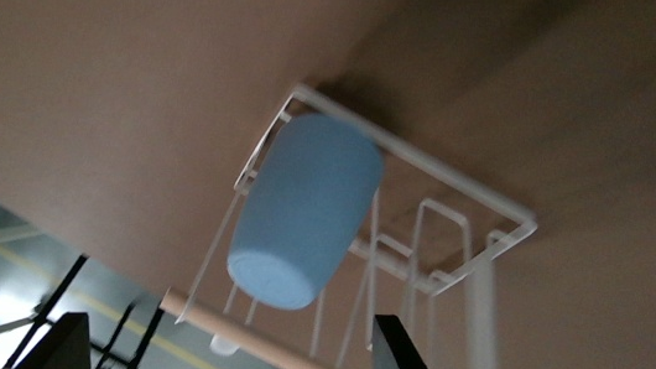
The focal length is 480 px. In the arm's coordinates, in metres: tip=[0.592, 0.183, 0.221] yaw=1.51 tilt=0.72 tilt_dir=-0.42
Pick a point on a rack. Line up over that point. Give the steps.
Rack: at (508, 212)
Where the gripper would land: (344, 17)
Offset right in the image ~ 0.147 m
Offset up in the image ~ -0.144 m
Image right, in the arm's axes = (cos(yaw), sin(yaw)) = (cos(1.51), sin(1.51)) = (0.061, 0.998)
Image up, in the arm's axes = (-sin(yaw), cos(yaw)) = (-0.998, 0.061)
Move = offset right * image right + offset up * image up = 0.147 * (0.061, 0.998) + (-0.144) * (-0.998, 0.061) = (0.153, 0.138) m
New position = tip + move = (0.592, 0.183) + (0.153, 0.138) = (0.745, 0.321) m
Distance to move = sqrt(0.153**2 + 0.138**2) = 0.206 m
Already lined up (within 0.02 m)? 0.206 >= 0.02, so no
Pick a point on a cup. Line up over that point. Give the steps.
Cup: at (306, 208)
Where the gripper would land: (344, 17)
Offset right in the image ~ 0.005 m (as if seen from straight overhead; perspective puts the point's pixel left of the landing spot)
Offset up in the image ~ -0.051 m
Image right, in the arm's axes = (cos(yaw), sin(yaw)) = (cos(1.51), sin(1.51)) = (0.061, 0.998)
Image up, in the arm's axes = (-sin(yaw), cos(yaw)) = (-0.998, 0.061)
Move = offset right * image right + offset up * image up = 0.005 * (0.061, 0.998) + (-0.051) * (-0.998, 0.061) = (0.051, 0.002) m
New position = tip + move = (0.592, 0.183) + (0.051, 0.002) = (0.643, 0.185) m
Distance to move = sqrt(0.051**2 + 0.002**2) = 0.051 m
Already lined up (within 0.02 m)? 0.051 >= 0.02, so no
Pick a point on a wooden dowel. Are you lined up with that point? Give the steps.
Wooden dowel: at (261, 342)
Where the gripper would land: (344, 17)
Offset right in the image ~ -0.007 m
Offset up in the image ~ -0.125 m
Image right, in the arm's axes = (cos(yaw), sin(yaw)) = (cos(1.51), sin(1.51)) = (0.061, 0.998)
Image up, in the arm's axes = (-sin(yaw), cos(yaw)) = (-0.998, 0.061)
Move = offset right * image right + offset up * image up = -0.007 * (0.061, 0.998) + (-0.125) * (-0.998, 0.061) = (0.124, -0.015) m
New position = tip + move = (0.592, 0.183) + (0.124, -0.015) = (0.716, 0.168) m
Distance to move = sqrt(0.124**2 + (-0.015)**2) = 0.125 m
Lined up (within 0.02 m)? 0.125 >= 0.02, so no
